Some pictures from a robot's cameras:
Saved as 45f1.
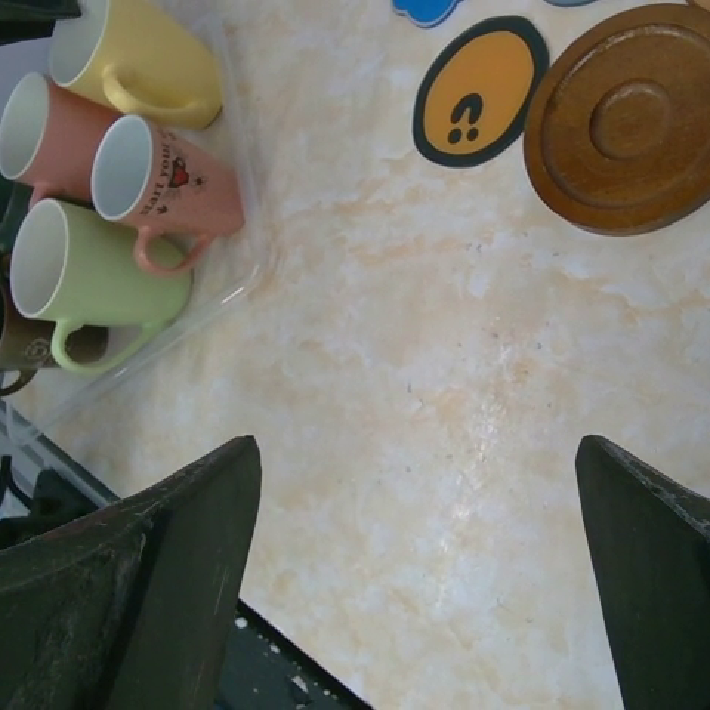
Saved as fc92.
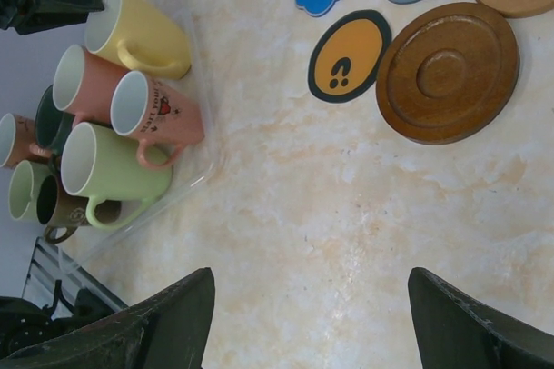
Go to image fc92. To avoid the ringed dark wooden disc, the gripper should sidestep left.
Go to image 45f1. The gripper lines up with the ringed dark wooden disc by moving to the right.
